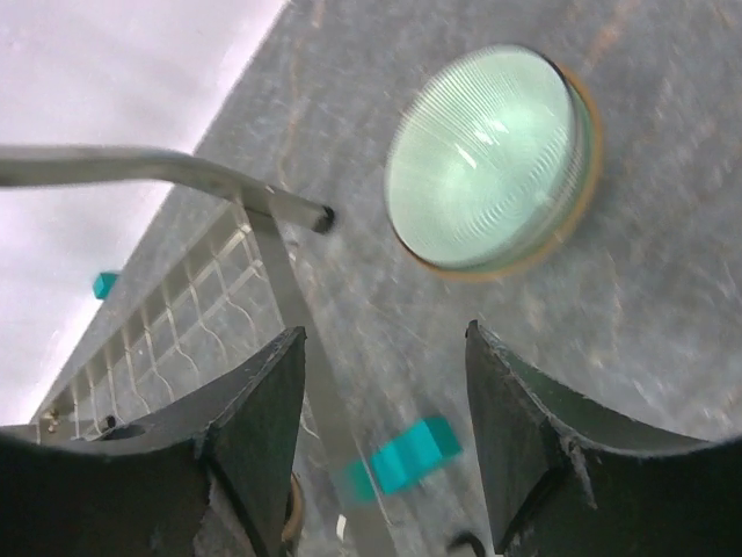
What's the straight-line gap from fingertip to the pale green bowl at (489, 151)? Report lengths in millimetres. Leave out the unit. 174
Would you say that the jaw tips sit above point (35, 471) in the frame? yes
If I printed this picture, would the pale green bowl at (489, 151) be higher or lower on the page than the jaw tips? higher
